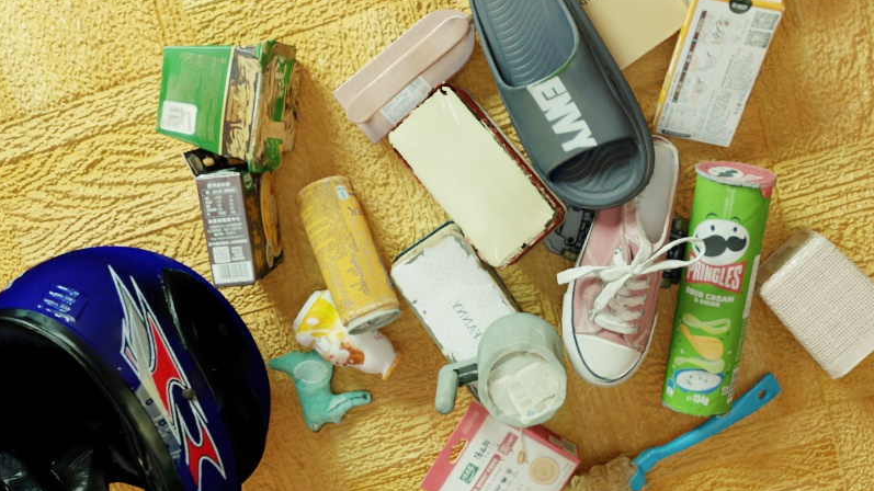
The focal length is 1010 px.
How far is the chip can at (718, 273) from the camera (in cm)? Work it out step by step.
Edge pixels: (737, 162), (698, 415)
Real size across the line of sight ≈ 23.9 cm
Size in the image = sqrt((737 - 698)^2 + (415 - 162)^2) = 256 px
Depth = focal length * real size / size in the image = 1010 * 23.9 / 256 = 94.3 cm
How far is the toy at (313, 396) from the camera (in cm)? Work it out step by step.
Edge pixels: (292, 351), (338, 423)
Real size across the line of sight ≈ 8.8 cm
Size in the image = sqrt((338 - 292)^2 + (423 - 351)^2) = 85 px
Depth = focal length * real size / size in the image = 1010 * 8.8 / 85 = 104.6 cm
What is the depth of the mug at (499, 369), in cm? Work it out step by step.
Edge pixels: (439, 374), (566, 374)
Real size across the line of sight ≈ 11.7 cm
Size in the image = 566 - 439 = 127 px
Depth = focal length * real size / size in the image = 1010 * 11.7 / 127 = 93.0 cm
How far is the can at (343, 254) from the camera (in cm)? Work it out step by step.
Edge pixels: (317, 180), (375, 330)
Real size across the line of sight ≈ 15.4 cm
Size in the image = sqrt((375 - 317)^2 + (330 - 180)^2) = 161 px
Depth = focal length * real size / size in the image = 1010 * 15.4 / 161 = 96.6 cm
